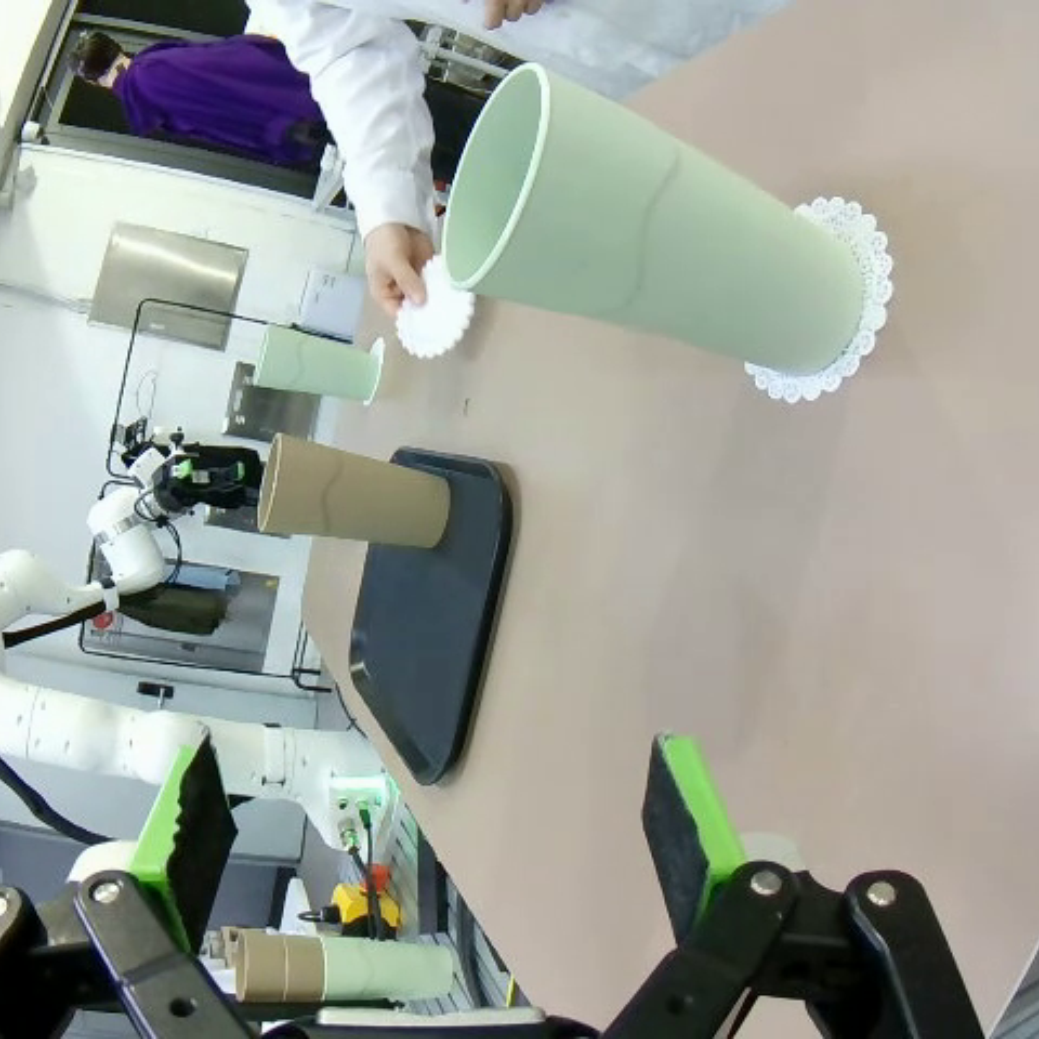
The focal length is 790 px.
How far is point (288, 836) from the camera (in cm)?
463.3
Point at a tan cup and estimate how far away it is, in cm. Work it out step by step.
Pixel: (325, 492)
Opposite edges: (264, 482), (448, 505)
Apparent span = √((448 − 264)² + (505 − 482)²) = 185 px
Real span ≈ 16.3 cm
Depth = focal length × real span ÷ apparent span = 790 × 16.3 ÷ 185 = 69.6 cm
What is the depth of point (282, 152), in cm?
246.9
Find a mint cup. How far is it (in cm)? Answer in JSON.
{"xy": [585, 215], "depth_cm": 22.9}
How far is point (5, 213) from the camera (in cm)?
386.8
